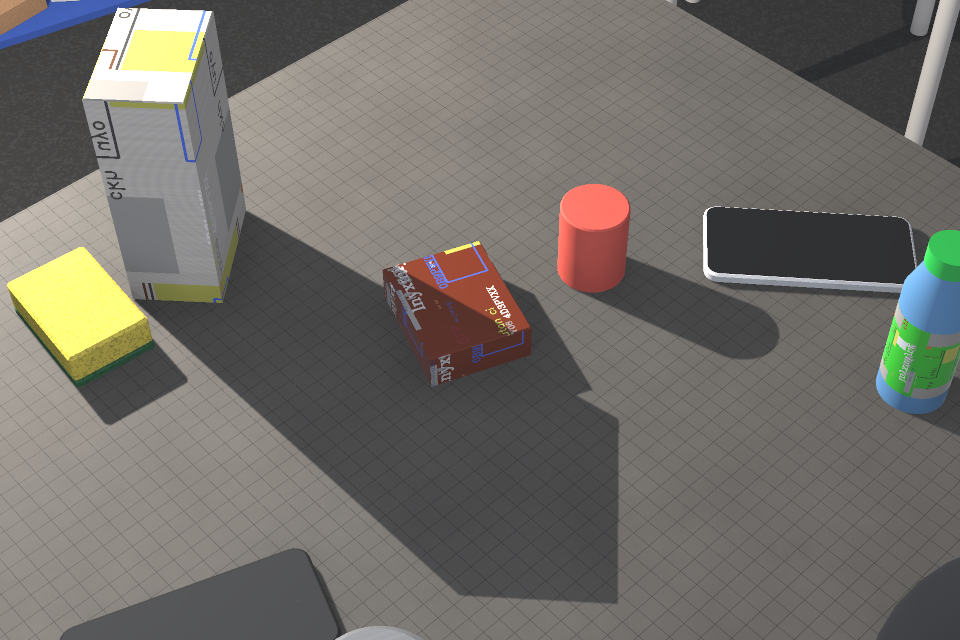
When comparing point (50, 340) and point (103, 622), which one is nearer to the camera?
point (103, 622)

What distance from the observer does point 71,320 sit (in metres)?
0.969

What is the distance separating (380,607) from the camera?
855 millimetres

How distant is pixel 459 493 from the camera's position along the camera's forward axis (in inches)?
35.79

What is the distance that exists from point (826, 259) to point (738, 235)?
6.2 cm

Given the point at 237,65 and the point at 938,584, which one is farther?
the point at 237,65

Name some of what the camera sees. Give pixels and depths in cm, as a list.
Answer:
- sponge [80, 316]: 97.1 cm
- cylinder [593, 237]: 98.3 cm

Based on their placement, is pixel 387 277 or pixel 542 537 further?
pixel 387 277

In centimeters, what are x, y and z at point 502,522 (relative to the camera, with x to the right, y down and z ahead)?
(1.3, 12.0, 89.5)

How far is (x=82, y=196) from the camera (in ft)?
3.579

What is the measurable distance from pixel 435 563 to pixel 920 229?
43.7cm

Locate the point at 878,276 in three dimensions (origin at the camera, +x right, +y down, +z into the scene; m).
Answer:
(0.270, -0.029, 1.019)

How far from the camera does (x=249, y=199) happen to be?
1.088m

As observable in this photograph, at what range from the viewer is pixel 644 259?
1043 mm

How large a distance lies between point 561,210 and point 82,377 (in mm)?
328

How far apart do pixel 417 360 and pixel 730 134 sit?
32.1 centimetres

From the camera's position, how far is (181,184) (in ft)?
3.080

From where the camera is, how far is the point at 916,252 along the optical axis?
3.433 ft
